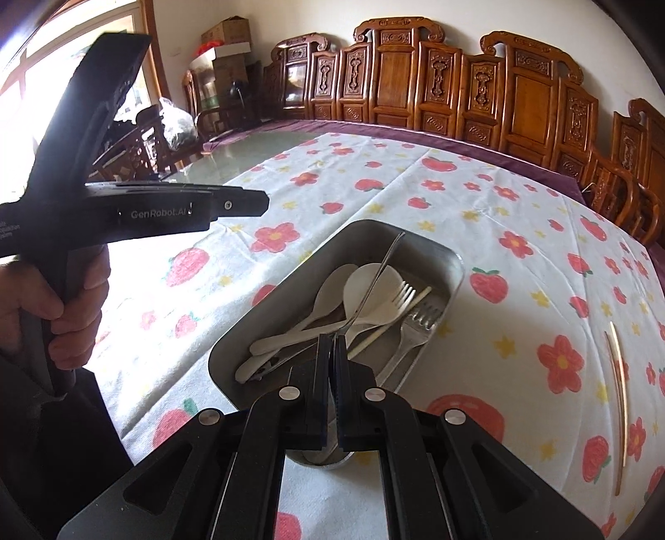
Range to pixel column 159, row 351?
9.0 inches
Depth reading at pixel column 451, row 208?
14.0 inches
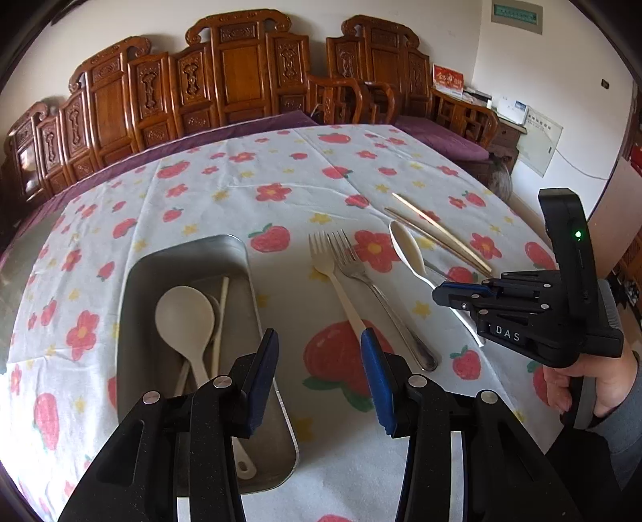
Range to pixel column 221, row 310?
8.7 inches
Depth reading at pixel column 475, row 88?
47.3 inches
